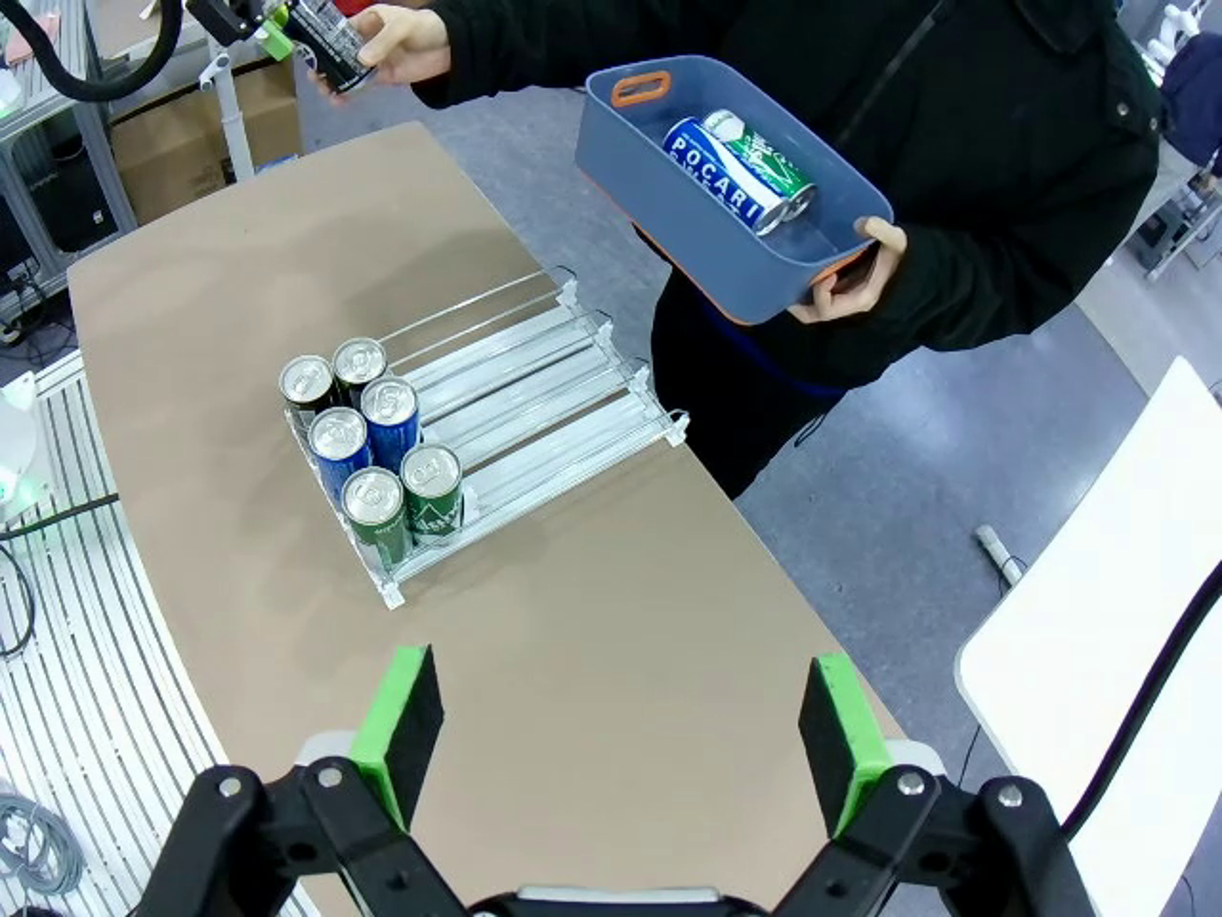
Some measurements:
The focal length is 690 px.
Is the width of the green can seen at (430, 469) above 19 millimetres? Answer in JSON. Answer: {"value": true}
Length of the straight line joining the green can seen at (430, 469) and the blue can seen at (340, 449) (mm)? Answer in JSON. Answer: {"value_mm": 80}
